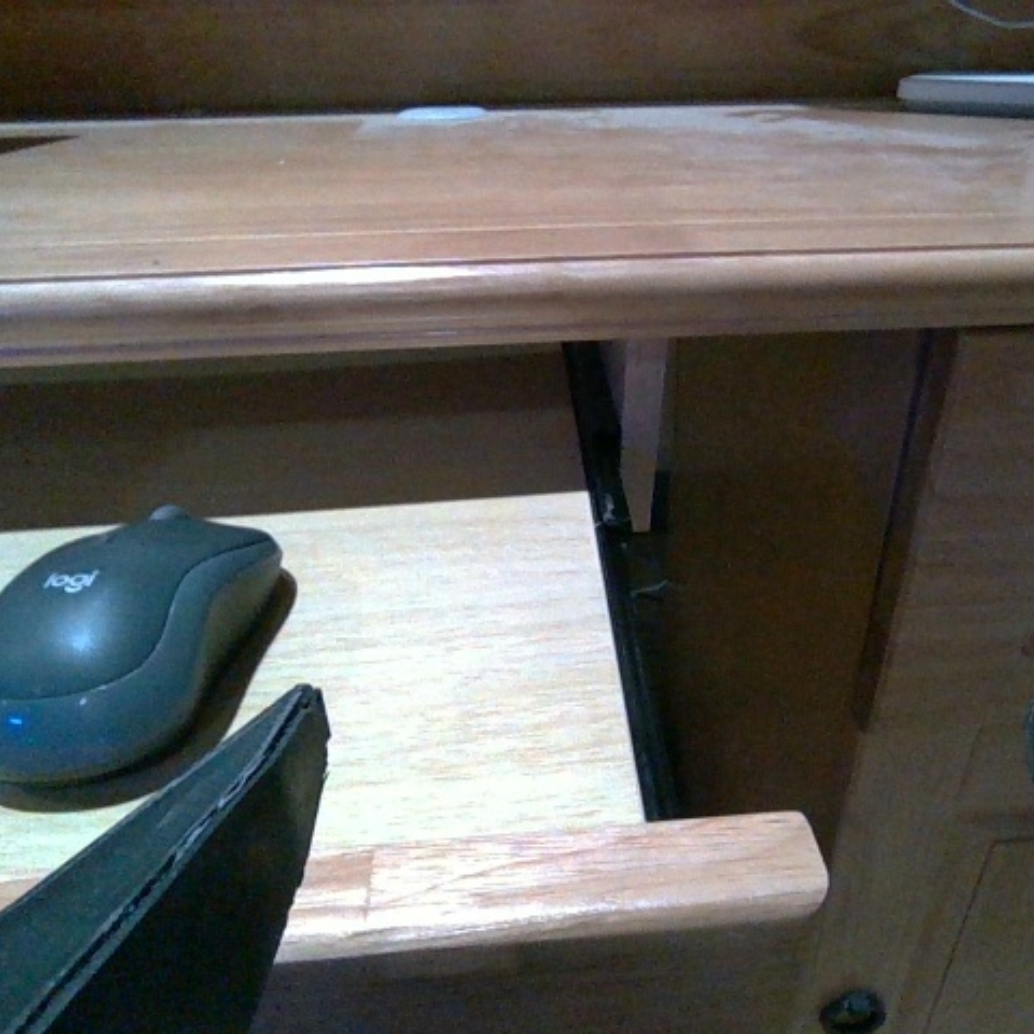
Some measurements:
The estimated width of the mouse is 2.1 inches.
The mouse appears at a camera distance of 7.2 inches.
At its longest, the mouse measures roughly 3.1 inches.
